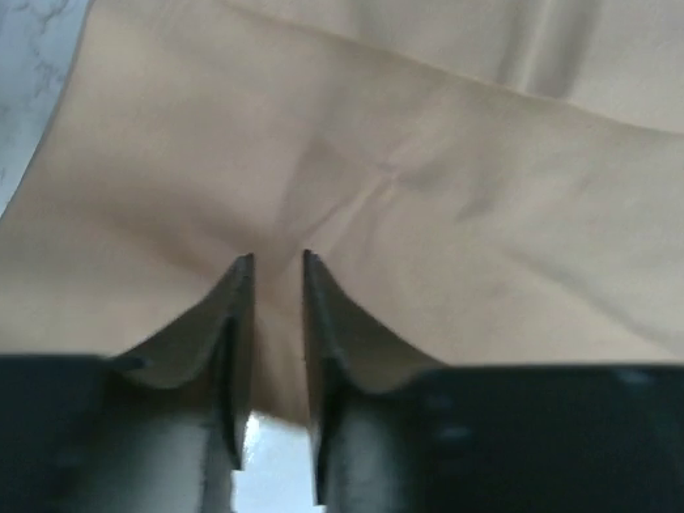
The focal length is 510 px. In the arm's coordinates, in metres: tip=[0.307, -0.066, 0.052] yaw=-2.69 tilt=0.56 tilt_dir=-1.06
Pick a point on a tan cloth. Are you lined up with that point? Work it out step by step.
Tan cloth: pixel (508, 227)
Spot straight below the gripper: (281, 219)
Error right in the picture ≈ 0.082 m
Error up in the picture ≈ -0.001 m
Picture right, in the arm's axes = (cos(yaw), sin(yaw)) = (cos(-2.69), sin(-2.69)) = (-0.900, -0.436)
Picture up, in the arm's axes = (-sin(yaw), cos(yaw)) = (0.436, -0.900)
Move = error right × picture right + error up × picture up = 0.082 × (-0.900, -0.436) + (-0.001) × (0.436, -0.900) = (-0.074, -0.035) m
Goal = tip + move = (0.307, -0.066) + (-0.074, -0.035) = (0.233, -0.101) m
Length of the move = √((-0.074)² + (-0.035)²) = 0.082 m
Lined up (within 0.02 m)? 0.082 ≥ 0.02, so no
